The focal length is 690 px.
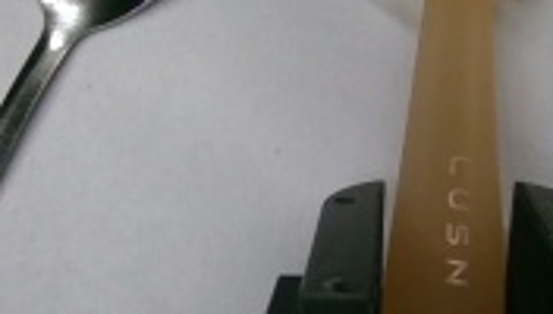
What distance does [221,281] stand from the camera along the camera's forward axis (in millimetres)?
111

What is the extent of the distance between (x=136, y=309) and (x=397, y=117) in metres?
0.053

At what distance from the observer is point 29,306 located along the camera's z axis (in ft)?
0.378

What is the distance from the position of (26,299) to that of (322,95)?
5.8 cm

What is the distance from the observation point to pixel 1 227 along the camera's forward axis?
12.0 centimetres

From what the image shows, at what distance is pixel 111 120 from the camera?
12.2cm

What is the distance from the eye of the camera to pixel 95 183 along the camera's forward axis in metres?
0.119

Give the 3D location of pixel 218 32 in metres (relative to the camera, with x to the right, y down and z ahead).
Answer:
(-0.010, -0.022, 0.125)

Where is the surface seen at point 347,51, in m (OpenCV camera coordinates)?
(0.013, -0.018, 0.120)

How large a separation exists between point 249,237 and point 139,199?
0.020m

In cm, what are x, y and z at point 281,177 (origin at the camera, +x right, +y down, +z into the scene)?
(0.1, 0.3, 11.5)

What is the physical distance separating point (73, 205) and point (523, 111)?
0.077 m

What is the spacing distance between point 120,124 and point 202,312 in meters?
0.035

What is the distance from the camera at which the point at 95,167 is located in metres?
0.120

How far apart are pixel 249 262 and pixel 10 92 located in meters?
0.052

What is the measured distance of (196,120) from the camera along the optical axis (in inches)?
4.72

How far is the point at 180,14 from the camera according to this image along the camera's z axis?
0.417 ft

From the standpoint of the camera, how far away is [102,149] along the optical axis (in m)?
0.121
